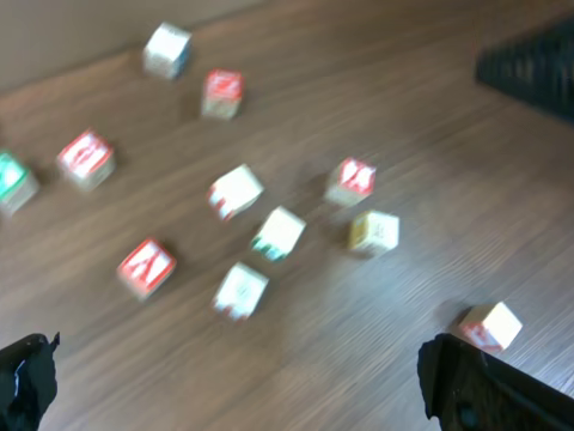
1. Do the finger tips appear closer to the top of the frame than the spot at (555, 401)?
Yes.
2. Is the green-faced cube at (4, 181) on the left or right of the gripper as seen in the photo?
Left.
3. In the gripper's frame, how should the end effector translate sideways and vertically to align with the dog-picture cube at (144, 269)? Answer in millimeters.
Left 73 millimeters, then down 92 millimeters.
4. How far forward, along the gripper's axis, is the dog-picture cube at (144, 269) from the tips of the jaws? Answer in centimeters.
17.3 centimeters.
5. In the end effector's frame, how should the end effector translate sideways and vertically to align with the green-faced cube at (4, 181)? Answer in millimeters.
Left 180 millimeters, then down 33 millimeters.
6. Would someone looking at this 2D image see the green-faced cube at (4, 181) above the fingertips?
Yes.
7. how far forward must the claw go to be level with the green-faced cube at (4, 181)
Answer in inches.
8.0 inches.
